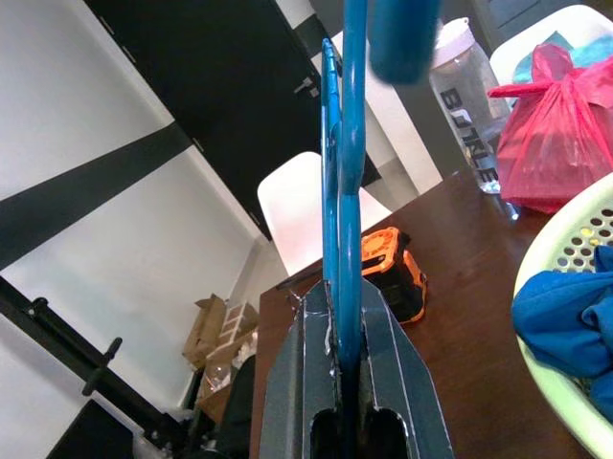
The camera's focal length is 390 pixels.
<question>Which is at less depth: the spot at pixel column 136, row 407 or the spot at pixel column 426, row 431?</question>
<answer>Should be the spot at pixel column 426, row 431.</answer>
<question>Tell me if the spot at pixel column 517, row 430 is beyond 460 mm from the camera. True or false?</question>
<answer>False.</answer>
<question>How distant is the spot at pixel column 451, row 79 from the spot at pixel column 428, row 415?</question>
<answer>Approximately 484 mm.</answer>
<question>Please estimate how far the spot at pixel column 421, row 67 lies from the spot at pixel column 517, row 430.</question>
<answer>They're about 268 mm apart.</answer>
<question>how far away is the spot at pixel column 451, row 79 from the camera in this shot</question>
<answer>470 mm.</answer>
<question>Estimate the true distance between the spot at pixel column 351, row 331 and the spot at pixel column 426, row 431.</question>
<answer>Around 22 mm, point to point.</answer>
